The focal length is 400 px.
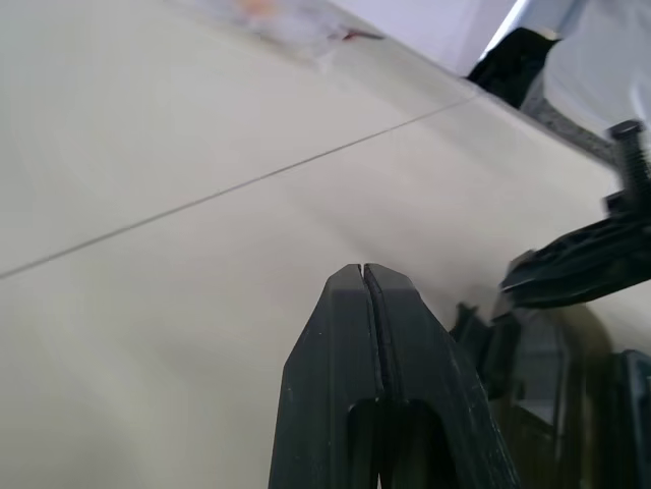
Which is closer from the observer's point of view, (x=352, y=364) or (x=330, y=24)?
(x=352, y=364)

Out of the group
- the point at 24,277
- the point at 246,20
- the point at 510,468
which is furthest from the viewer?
the point at 246,20

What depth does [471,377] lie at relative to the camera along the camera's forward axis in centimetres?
6.4

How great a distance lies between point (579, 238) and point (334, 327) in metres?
0.173

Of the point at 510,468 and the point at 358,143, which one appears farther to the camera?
the point at 358,143

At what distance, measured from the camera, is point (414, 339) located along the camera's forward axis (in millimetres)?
66

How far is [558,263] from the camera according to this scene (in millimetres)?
188

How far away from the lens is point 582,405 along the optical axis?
0.209 meters

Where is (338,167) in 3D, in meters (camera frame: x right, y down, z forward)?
(0.010, -0.063, 0.322)

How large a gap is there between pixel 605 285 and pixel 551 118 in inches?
25.56

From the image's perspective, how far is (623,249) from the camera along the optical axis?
0.172 meters

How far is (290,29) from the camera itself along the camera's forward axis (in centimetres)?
47.5

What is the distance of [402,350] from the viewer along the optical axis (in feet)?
0.207

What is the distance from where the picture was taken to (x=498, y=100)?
0.716 metres

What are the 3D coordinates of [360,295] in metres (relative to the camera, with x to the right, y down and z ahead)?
(0.006, 0.009, 0.075)

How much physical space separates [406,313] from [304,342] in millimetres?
19

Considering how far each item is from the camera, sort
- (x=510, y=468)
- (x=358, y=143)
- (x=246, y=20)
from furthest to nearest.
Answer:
(x=246, y=20), (x=358, y=143), (x=510, y=468)

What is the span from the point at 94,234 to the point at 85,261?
0.059ft

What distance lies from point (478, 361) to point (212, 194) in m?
0.179

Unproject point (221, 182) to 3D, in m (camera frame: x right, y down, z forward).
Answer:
(-0.067, -0.041, 0.260)

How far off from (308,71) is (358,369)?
17.50 inches

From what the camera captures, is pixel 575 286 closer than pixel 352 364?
No

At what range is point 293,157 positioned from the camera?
31.1cm
